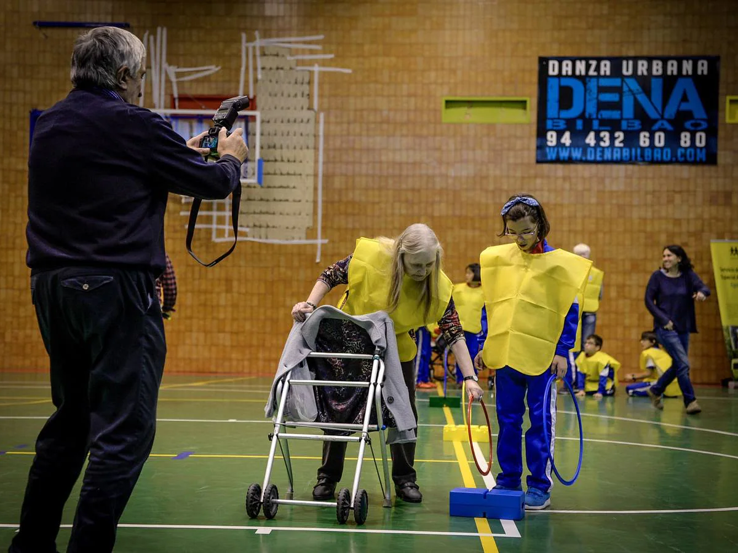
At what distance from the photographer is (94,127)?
280cm

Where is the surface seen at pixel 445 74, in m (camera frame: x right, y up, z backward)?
(1.22, 3.23, -14.07)

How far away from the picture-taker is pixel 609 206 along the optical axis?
548 inches

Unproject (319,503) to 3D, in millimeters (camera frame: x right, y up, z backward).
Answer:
(-253, -1161, -4497)

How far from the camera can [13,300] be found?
14.1 meters

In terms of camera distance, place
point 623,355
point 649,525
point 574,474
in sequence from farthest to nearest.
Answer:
point 623,355 > point 574,474 > point 649,525

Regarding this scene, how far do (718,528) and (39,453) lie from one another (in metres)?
3.44

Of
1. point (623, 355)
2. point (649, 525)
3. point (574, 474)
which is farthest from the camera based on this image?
point (623, 355)

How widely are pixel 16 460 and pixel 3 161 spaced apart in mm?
9214

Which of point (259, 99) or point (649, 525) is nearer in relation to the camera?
point (649, 525)

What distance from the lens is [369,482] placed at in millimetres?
5750

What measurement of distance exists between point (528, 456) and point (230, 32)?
10.8 m

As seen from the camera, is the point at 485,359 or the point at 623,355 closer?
the point at 485,359

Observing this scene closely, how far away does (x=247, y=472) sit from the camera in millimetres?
5971

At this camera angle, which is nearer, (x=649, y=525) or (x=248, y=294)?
(x=649, y=525)

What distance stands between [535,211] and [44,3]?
11723 mm

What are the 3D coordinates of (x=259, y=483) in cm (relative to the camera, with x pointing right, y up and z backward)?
(-67, -127, -541)

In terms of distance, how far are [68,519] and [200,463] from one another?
1.85m

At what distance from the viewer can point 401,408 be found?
478 centimetres

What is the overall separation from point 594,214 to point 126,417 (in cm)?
1210

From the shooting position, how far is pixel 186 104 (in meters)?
14.1

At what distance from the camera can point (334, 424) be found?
469cm

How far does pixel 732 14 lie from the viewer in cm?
1382
